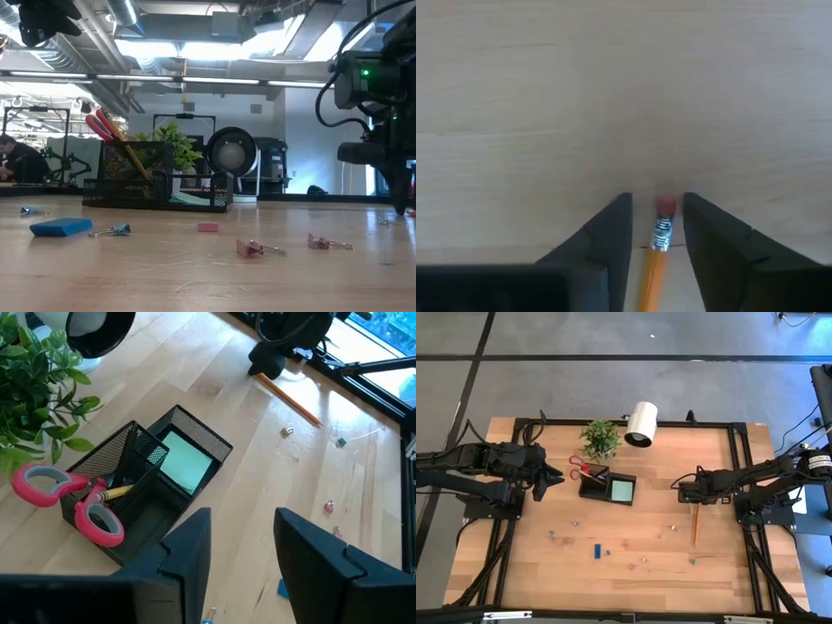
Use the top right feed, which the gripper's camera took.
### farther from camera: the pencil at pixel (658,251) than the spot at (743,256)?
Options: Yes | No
Yes

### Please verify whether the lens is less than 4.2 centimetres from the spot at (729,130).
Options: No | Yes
No

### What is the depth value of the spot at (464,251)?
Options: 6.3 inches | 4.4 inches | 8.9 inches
4.4 inches

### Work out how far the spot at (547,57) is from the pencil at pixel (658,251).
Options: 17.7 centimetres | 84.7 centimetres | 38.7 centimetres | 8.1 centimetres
8.1 centimetres

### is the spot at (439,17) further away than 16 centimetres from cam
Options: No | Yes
No

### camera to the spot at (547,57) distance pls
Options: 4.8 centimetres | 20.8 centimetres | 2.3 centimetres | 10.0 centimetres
10.0 centimetres

